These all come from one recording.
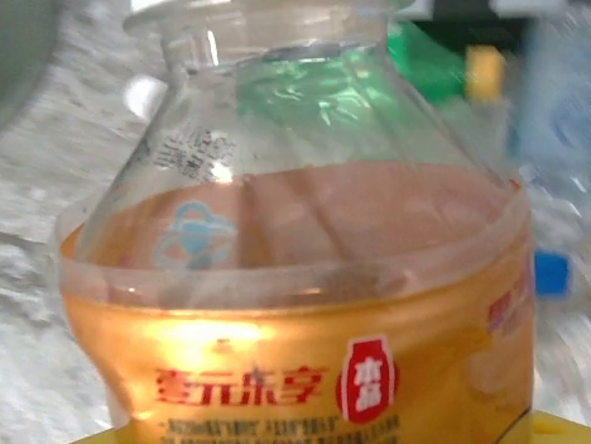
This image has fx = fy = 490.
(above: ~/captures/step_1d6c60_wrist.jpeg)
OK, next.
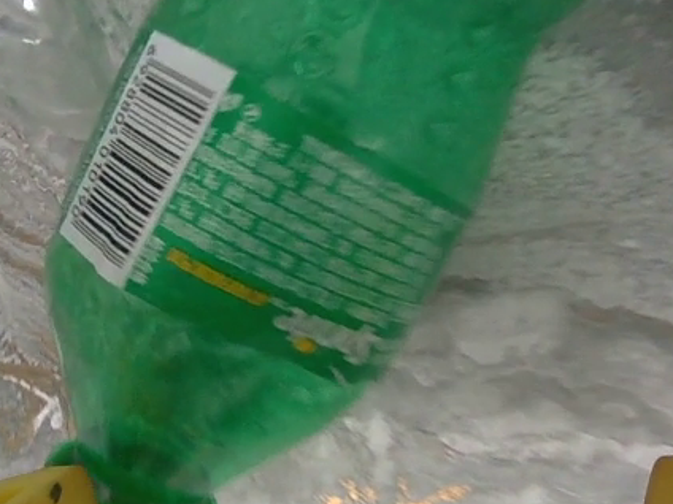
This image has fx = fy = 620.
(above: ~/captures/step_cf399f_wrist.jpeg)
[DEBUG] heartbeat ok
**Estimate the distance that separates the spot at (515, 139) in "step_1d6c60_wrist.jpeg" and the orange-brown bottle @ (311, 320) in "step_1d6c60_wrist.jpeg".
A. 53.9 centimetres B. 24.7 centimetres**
B. 24.7 centimetres

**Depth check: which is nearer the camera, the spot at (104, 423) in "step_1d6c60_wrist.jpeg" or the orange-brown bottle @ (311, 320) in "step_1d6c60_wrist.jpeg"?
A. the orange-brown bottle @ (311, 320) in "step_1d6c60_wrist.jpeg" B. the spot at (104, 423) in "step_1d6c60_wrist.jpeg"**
A. the orange-brown bottle @ (311, 320) in "step_1d6c60_wrist.jpeg"

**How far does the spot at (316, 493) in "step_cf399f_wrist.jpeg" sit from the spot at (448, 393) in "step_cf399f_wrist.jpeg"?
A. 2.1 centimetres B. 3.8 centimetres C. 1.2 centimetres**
B. 3.8 centimetres

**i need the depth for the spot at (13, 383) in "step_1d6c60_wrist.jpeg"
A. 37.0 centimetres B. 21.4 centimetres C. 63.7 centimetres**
A. 37.0 centimetres

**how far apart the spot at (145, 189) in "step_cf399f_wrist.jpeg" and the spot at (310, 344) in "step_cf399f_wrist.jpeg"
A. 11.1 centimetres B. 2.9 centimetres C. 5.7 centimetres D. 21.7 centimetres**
B. 2.9 centimetres

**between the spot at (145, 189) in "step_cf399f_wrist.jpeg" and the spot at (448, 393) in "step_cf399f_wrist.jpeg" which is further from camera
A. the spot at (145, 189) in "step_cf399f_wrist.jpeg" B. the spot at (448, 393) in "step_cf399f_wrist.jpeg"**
B. the spot at (448, 393) in "step_cf399f_wrist.jpeg"

